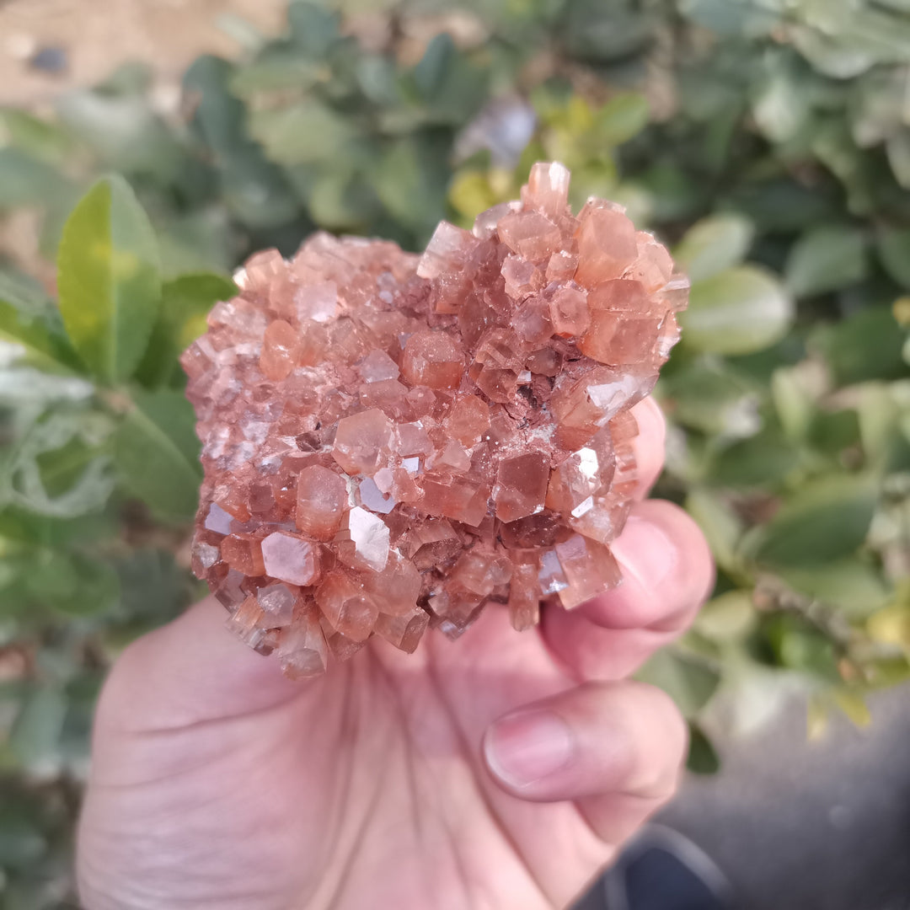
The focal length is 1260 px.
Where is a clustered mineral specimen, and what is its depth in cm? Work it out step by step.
Location: (425, 425)
Endpoints: (211, 585), (662, 247)
Span in the image = √((662 − 211)² + (585 − 247)²) = 564 px
True span ≈ 7.0 cm
Depth = focal length × true span / span in the image = 1260 × 7.0 / 564 = 15.6 cm
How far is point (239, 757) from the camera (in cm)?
18.5
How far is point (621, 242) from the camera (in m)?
0.15
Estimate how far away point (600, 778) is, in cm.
18.6
